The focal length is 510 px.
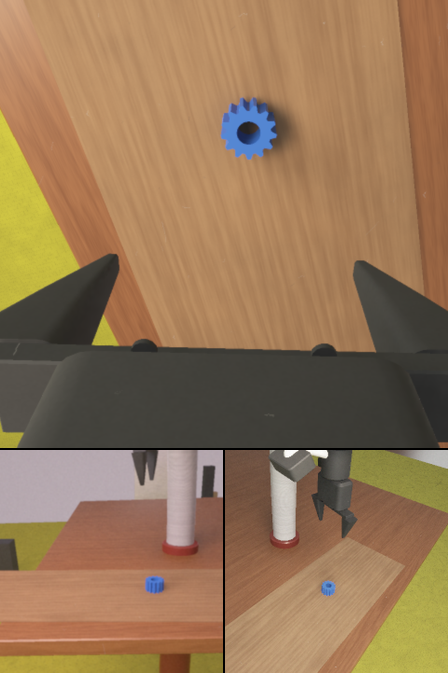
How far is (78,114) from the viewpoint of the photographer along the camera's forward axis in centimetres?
33.3

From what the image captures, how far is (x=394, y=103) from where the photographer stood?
321 mm

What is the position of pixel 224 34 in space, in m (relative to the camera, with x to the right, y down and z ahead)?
(0.000, -0.114, 0.306)

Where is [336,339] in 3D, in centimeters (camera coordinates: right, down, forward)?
(9.1, 9.3, 41.0)

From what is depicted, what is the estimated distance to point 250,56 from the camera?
1.021 ft

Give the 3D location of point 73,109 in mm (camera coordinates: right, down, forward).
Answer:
(-96, -73, 332)

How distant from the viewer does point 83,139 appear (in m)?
0.341

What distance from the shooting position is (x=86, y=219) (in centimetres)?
37.1

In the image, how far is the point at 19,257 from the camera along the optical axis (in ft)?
4.800

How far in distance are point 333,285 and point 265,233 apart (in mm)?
68

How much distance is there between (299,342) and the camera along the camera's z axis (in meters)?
0.414

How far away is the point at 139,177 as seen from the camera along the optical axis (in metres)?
0.352

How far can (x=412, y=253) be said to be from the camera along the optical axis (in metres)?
0.370
